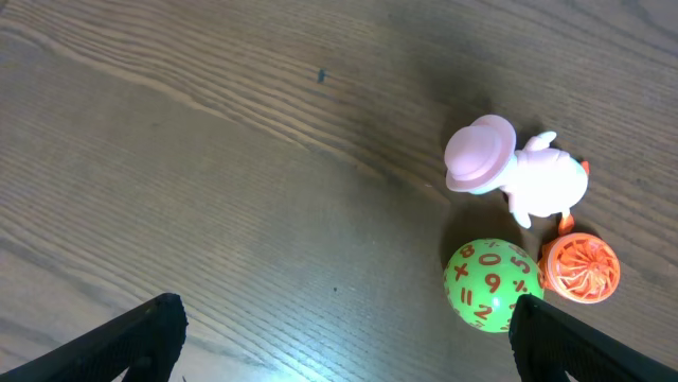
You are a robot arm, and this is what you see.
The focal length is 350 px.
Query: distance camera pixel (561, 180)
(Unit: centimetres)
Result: roughly 25.3 cm
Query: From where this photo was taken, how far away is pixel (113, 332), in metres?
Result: roughly 0.071 m
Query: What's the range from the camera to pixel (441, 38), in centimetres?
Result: roughly 32.9 cm
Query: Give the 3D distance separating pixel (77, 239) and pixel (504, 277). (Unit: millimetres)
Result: roughly 362 mm
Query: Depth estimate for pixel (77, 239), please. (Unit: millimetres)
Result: roughly 315 mm
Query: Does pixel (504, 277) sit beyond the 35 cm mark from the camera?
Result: no
